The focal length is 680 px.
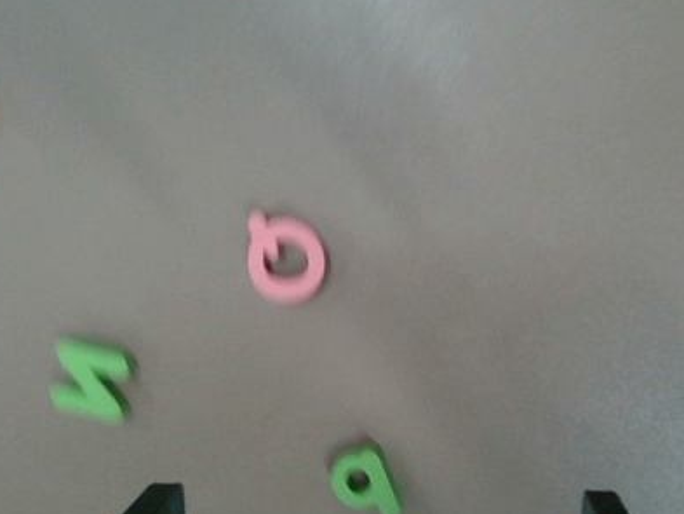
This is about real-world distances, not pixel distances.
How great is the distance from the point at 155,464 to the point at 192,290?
0.083 metres

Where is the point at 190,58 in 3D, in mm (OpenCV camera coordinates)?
(-61, -81, 286)

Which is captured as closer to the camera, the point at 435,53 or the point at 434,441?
the point at 435,53

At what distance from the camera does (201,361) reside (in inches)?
12.00

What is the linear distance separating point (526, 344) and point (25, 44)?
0.243 meters

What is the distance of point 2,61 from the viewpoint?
11.82 inches

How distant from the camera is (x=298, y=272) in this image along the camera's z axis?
291 mm

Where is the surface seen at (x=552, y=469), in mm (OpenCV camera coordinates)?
(92, 93, 284)

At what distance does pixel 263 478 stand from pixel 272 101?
0.541 ft

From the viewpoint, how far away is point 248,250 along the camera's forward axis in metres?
0.293

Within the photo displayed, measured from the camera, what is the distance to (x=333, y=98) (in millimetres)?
278

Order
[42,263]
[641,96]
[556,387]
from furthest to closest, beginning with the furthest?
[42,263] > [556,387] > [641,96]

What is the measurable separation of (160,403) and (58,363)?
49 mm

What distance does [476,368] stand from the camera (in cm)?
28.4

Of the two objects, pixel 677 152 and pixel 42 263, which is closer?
pixel 677 152

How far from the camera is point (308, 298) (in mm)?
292

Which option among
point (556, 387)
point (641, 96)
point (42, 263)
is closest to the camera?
point (641, 96)

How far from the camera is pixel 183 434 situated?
12.27 inches

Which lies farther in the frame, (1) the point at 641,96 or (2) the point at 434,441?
(2) the point at 434,441

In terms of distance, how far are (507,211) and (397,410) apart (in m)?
0.098

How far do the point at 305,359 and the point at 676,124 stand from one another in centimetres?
18.2

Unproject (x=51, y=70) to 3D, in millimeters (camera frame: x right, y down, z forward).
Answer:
(-120, -77, 297)

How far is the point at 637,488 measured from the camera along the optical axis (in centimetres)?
27.9
